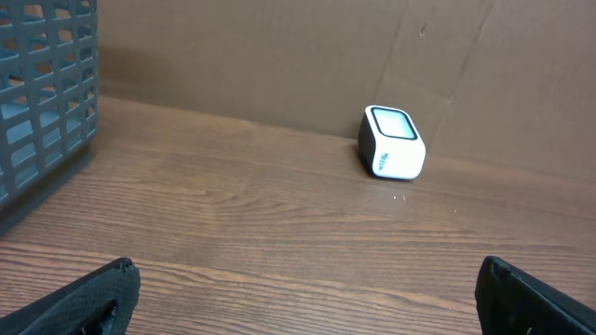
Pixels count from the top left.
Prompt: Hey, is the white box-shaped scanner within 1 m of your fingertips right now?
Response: Yes

